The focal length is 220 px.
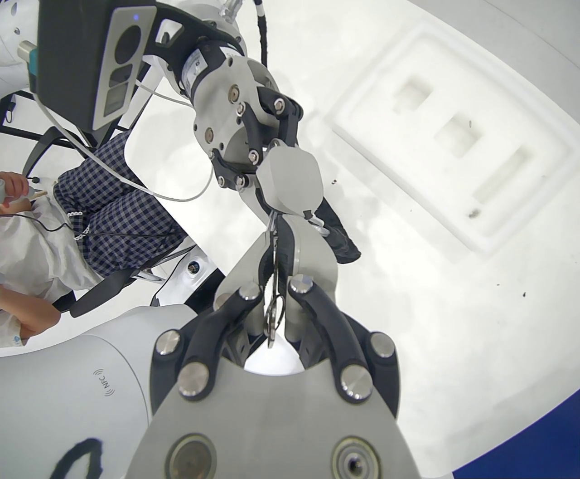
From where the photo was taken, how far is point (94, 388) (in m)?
0.252

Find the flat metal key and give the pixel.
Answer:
(273, 290)

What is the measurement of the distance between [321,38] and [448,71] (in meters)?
0.224

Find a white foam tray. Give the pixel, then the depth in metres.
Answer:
[454,149], 0.301 metres

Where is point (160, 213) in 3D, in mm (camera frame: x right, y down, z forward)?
(-340, -46, 597)

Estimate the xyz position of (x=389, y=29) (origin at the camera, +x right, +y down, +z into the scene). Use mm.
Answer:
(180, -336, 336)

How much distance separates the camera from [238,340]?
79 mm

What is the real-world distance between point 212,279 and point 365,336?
77.4cm

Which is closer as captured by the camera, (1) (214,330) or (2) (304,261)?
(1) (214,330)

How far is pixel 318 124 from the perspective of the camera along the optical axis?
0.388 metres

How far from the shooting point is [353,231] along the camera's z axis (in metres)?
0.381

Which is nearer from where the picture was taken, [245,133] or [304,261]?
[304,261]

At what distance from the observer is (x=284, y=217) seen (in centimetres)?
11.9

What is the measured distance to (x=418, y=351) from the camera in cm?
35.6

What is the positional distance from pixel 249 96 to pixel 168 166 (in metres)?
0.434

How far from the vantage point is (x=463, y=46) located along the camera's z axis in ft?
0.937

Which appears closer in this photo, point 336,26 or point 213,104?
point 213,104

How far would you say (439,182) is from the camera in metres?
0.307

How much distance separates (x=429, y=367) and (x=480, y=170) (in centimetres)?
32.9
